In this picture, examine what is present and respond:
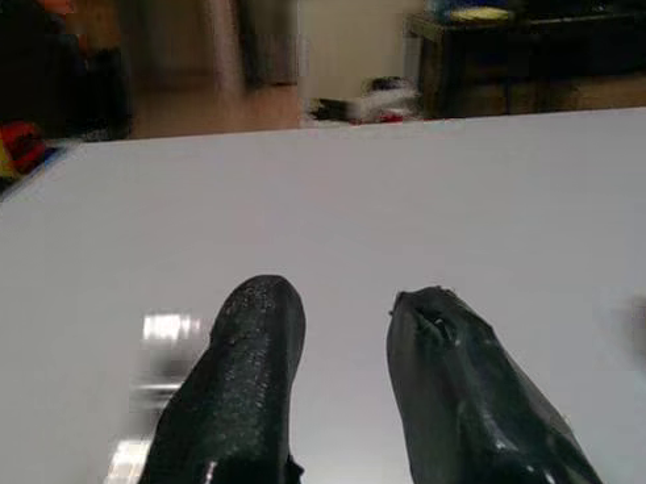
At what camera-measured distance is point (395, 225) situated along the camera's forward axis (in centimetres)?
43.5

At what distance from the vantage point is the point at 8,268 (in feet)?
1.322

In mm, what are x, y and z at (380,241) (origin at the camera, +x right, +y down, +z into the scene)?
(44, 0, 413)

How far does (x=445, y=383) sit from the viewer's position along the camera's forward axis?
71mm

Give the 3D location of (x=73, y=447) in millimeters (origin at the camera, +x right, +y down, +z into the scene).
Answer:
(-118, 97, 243)

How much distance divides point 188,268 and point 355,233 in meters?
0.132

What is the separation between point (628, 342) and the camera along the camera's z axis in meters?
0.296

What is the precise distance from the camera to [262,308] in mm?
84

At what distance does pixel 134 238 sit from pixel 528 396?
0.413m

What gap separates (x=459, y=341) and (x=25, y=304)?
1.181 feet

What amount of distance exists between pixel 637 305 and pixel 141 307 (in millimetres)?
307

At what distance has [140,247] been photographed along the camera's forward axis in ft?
1.386

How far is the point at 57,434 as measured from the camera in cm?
25.0

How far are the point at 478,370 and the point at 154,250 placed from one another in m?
0.379

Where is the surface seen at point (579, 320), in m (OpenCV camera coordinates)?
(0.149, 0.046, 0.315)

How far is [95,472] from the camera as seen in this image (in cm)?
23.0

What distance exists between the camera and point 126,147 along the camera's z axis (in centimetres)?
71.7
